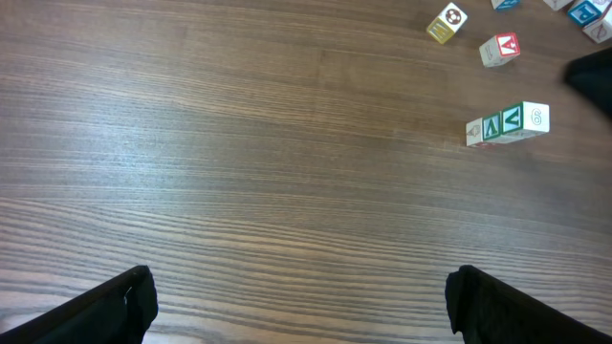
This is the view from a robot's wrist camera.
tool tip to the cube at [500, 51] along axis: 34.8 centimetres
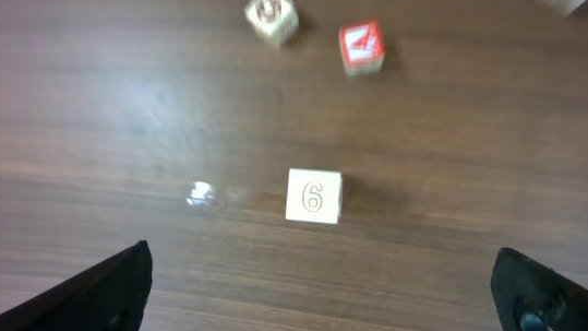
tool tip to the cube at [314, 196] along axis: 9.9 centimetres
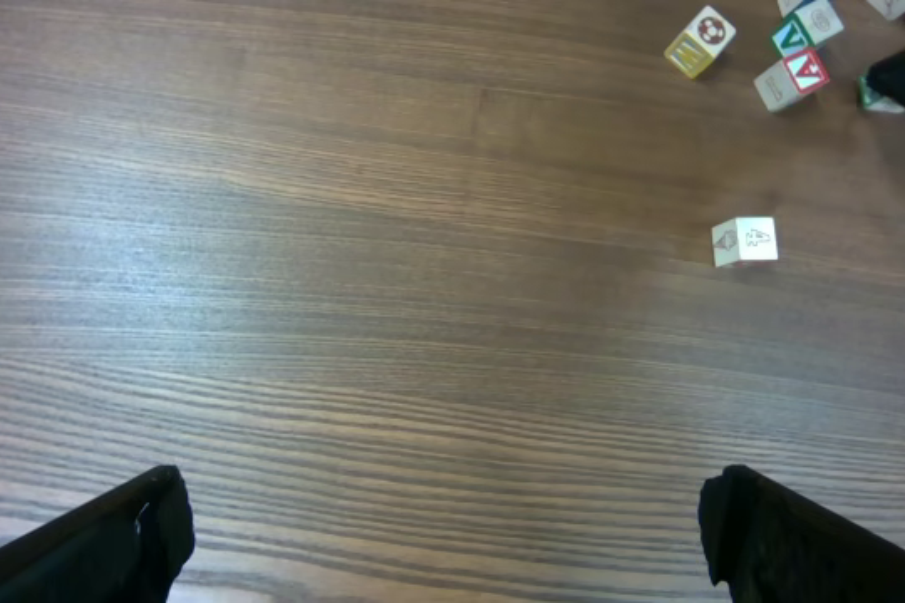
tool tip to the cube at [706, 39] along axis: 35.8 centimetres
